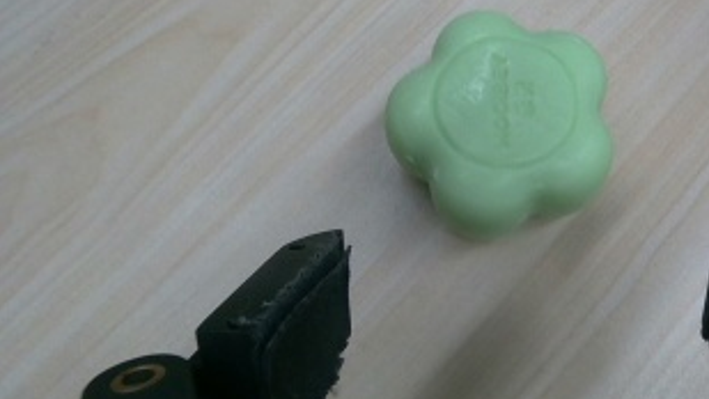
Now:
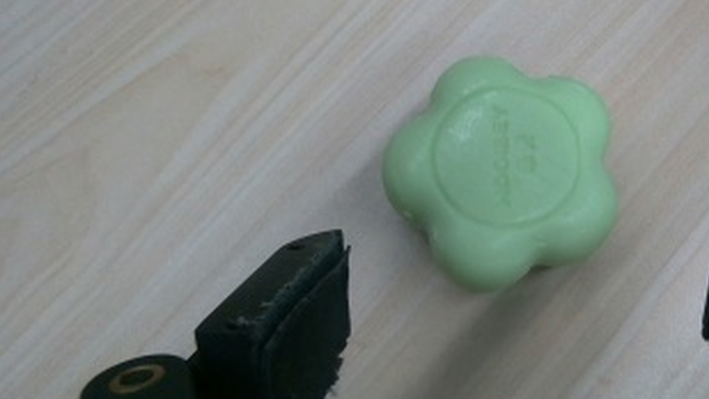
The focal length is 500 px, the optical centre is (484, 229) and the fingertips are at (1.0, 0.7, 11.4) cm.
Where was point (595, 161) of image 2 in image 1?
[591, 108]
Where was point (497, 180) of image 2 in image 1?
[496, 123]
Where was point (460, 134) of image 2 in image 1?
[461, 80]
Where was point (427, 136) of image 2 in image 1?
[430, 81]
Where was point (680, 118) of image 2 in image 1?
[675, 82]
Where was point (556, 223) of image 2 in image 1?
[553, 165]
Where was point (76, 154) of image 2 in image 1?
[87, 111]
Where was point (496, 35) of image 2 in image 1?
[497, 4]
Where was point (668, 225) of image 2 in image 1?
[664, 184]
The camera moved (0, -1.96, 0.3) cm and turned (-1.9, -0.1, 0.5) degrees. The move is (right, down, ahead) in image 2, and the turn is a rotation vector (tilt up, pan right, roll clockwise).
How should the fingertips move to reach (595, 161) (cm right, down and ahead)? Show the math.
Same point in image 1: (591, 108)
Lens distortion: small
With the camera's turn undone = (591, 108) rotated by (1.9, 0.1, -0.5) degrees = (592, 89)
Disparity in y = 89 - 161 = -72 px
Pixels from centre = 89 - 229 = -140 px
Depth = (focal length * move down - pixels from centre * move ahead) / disparity = (500 * (-1.96) - (-140) * 0.3) / (-72) = (-980 - (-42)) / (-72) = -938 / (-72) = 13.0 cm
Right of the camera = (x - centre x) * depth / focal length = (595 - 484) * 13.0 / 500 = 2.9 cm
Down from the camera = (y - centre y) * depth / focal length = (161 - 229) * 13.0 / 500 = -1.8 cm
Offset = (right, down, depth) - fingertips = (2.9, -1.8, 13.0) - (1.0, 0.7, 11.4) = (1.9, -2.5, 1.6) cm
Between the fingers? no
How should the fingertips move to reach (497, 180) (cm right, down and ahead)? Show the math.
Same point in image 1: (496, 123)
Lens distortion: small
With the camera's turn undone = (496, 123) rotated by (1.9, 0.1, -0.5) degrees = (496, 105)
Disparity in y = 105 - 180 = -75 px
Pixels from centre = 105 - 229 = -124 px
Depth = (focal length * move down - pixels from centre * move ahead) / disparity = (500 * (-1.96) - (-124) * 0.3) / (-75) = (-980 - (-37.2)) / (-75) = -942.8 / (-75) = 12.6 cm
Right of the camera = (x - centre x) * depth / focal length = (497 - 484) * 12.6 / 500 = 0.3 cm
Down from the camera = (y - centre y) * depth / focal length = (180 - 229) * 12.6 / 500 = -1.2 cm
Offset = (right, down, depth) - fingertips = (0.3, -1.2, 12.6) - (1.0, 0.7, 11.4) = (-0.7, -1.9, 1.2) cm
Between the fingers? no
